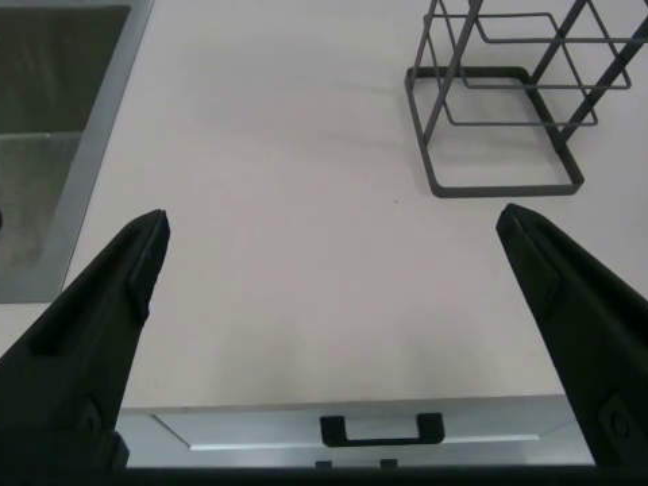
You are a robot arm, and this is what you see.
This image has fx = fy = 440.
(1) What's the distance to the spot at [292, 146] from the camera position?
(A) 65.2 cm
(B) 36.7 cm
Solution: B
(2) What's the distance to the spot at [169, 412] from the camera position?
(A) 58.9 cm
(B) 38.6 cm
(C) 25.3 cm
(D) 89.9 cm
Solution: C
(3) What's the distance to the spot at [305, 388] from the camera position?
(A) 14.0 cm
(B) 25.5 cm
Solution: B
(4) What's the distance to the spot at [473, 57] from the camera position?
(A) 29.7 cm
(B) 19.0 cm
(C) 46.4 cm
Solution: C
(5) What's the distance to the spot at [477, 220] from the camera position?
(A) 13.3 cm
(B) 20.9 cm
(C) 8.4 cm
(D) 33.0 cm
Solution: D
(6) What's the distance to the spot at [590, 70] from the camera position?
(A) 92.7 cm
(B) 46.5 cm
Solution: B
